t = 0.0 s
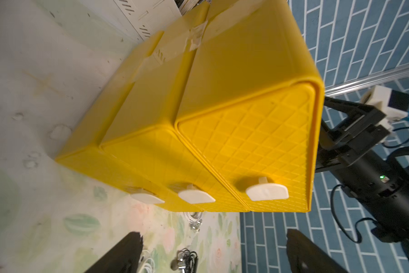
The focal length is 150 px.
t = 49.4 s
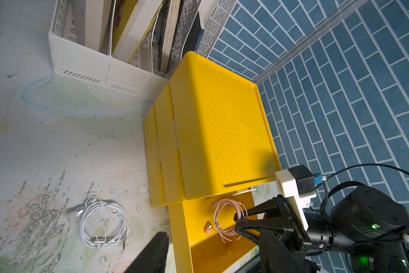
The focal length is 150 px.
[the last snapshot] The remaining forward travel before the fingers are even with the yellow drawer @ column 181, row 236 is 10 cm.
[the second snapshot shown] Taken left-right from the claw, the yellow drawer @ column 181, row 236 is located 5 cm left.
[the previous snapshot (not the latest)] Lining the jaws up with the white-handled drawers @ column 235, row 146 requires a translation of 1 cm right and 4 cm up.
